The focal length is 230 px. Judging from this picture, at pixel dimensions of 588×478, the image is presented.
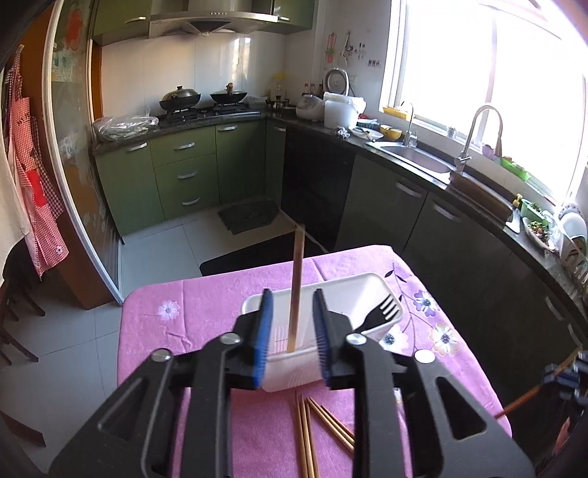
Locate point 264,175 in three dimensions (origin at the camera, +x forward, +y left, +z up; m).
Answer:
(1.828, 0.228, 0.545)

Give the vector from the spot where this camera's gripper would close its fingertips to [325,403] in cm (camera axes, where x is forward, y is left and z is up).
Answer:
(11.6, -4.6, -18.5)

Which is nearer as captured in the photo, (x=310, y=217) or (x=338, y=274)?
(x=338, y=274)

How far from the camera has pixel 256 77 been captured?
1728mm

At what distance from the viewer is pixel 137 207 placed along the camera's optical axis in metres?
1.360

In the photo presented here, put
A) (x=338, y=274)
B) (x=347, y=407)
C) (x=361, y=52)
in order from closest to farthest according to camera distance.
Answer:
(x=347, y=407) → (x=338, y=274) → (x=361, y=52)

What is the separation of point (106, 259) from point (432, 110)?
2.233 meters

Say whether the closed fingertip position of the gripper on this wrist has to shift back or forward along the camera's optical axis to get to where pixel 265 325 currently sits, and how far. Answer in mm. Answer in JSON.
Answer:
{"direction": "back", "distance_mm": 38}

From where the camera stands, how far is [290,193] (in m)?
1.603

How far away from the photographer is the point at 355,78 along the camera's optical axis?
1.327 metres

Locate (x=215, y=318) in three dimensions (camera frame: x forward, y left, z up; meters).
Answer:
(0.339, 0.125, -0.127)

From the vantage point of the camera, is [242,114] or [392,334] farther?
[242,114]

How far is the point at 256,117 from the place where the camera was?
4.834 feet

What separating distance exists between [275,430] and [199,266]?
129.4 cm

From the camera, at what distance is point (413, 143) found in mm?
1132

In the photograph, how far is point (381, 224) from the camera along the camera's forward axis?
999 millimetres

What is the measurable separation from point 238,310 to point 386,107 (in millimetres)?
1540

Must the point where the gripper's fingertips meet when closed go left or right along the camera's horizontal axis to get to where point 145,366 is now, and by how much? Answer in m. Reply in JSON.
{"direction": "left", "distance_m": 0.051}

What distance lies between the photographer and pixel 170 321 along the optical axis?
1.056 ft

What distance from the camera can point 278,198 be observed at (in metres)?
1.773

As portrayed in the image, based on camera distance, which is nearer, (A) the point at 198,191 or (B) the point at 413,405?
(B) the point at 413,405

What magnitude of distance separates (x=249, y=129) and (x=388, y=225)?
47.09 inches

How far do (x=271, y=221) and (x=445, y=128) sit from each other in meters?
1.449

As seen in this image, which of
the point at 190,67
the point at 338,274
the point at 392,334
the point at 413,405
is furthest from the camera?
the point at 190,67

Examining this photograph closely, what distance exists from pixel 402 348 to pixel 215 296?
13.10 inches

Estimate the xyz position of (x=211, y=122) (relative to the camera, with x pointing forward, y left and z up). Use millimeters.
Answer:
(1324, 550, 810)

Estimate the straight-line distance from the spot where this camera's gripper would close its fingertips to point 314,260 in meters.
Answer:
0.335
